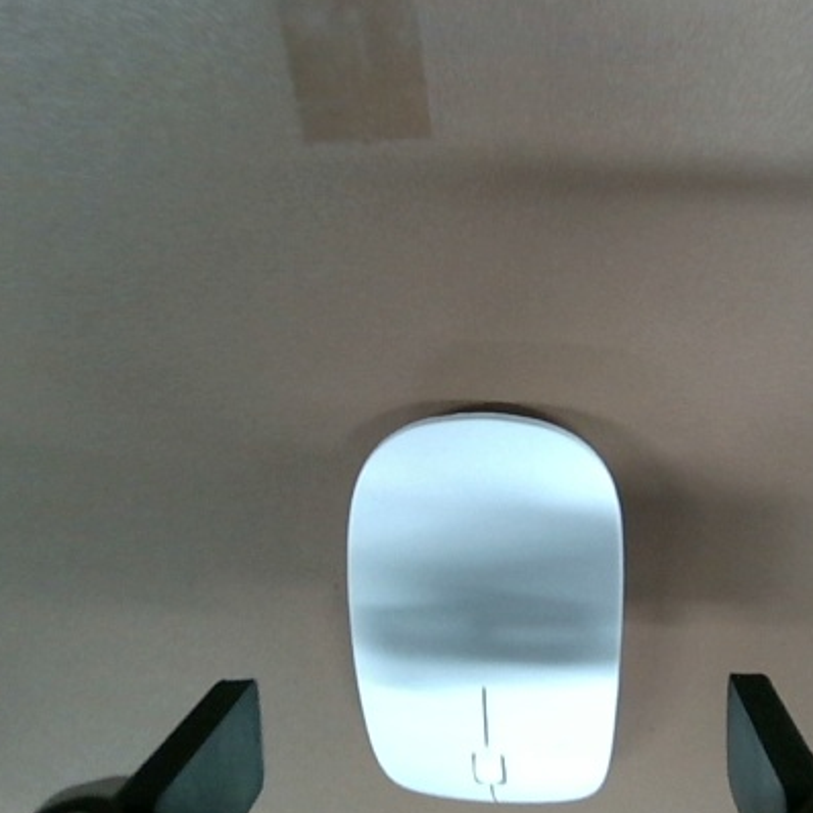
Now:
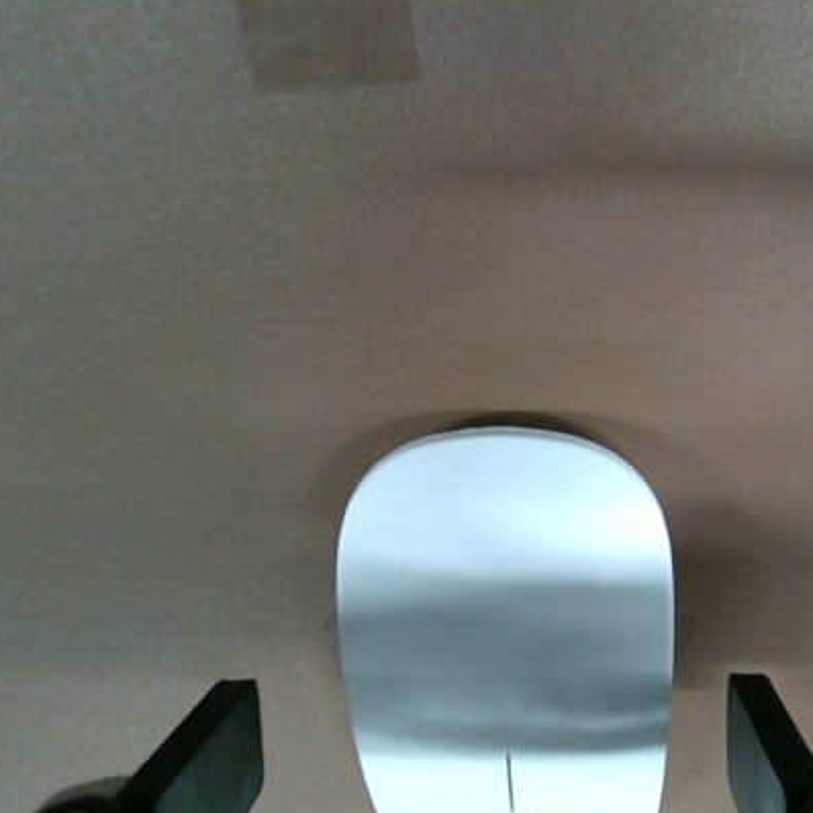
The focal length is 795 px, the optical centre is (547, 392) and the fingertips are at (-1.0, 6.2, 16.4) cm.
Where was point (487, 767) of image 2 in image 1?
[467, 700]
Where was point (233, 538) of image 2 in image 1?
[261, 501]
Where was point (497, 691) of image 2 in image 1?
[478, 637]
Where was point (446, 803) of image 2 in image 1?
[432, 739]
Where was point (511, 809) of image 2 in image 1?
[486, 743]
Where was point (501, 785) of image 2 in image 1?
[478, 719]
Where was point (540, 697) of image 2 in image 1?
[514, 636]
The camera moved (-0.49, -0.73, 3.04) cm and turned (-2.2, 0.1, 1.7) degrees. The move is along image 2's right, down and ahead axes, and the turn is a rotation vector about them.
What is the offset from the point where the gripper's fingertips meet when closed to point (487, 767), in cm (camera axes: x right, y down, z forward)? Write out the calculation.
In image 1: (467, 700)
Lens distortion: small
Without the rotation = (467, 700) rotated by (2.2, -0.1, -1.7) degrees = (475, 668)
Parallax in y = 668 − 767 = -99 px
Pixels from centre = 668 − 392 = 276 px
Depth = (focal length × move down − pixels from centre × move ahead) / parallax = (795 × (-0.73) − 276 × 3.04) / (-99) = (-580.35 − 839.04) / (-99) = -1419.39 / (-99) = 14.3 cm
Right of the camera = (x − centre x) × depth / focal length = (487 − 547) × 14.3 / 795 = -1.1 cm
Down from the camera = (y − centre y) × depth / focal length = (767 − 392) × 14.3 / 795 = 6.7 cm
Offset = (right, down, depth) − fingertips = (-1.1, 6.7, 14.3) − (-1.0, 6.2, 16.4) = (-0.1, 0.5, -2.1) cm
Would closing now pinch that exact spot? yes
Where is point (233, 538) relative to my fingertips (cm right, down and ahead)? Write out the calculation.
In image 1: (261, 501)
Lens distortion: small
Without the rotation = (261, 501) rotated by (2.2, -0.1, -1.7) degrees = (264, 479)
Parallax in y = 479 − 538 = -59 px
Pixels from centre = 479 − 392 = 87 px
Depth = (focal length × move down − pixels from centre × move ahead) / parallax = (795 × (-0.73) − 87 × 3.04) / (-59) = (-580.35 − 264.48) / (-59) = -844.83 / (-59) = 14.3 cm
Right of the camera = (x − centre x) × depth / focal length = (233 − 547) × 14.3 / 795 = -5.6 cm
Down from the camera = (y − centre y) × depth / focal length = (538 − 392) × 14.3 / 795 = 2.6 cm
Offset = (right, down, depth) − fingertips = (-5.6, 2.6, 14.3) − (-1.0, 6.2, 16.4) = (-4.6, -3.6, -2.1) cm
Would closing now pinch that exact spot? no
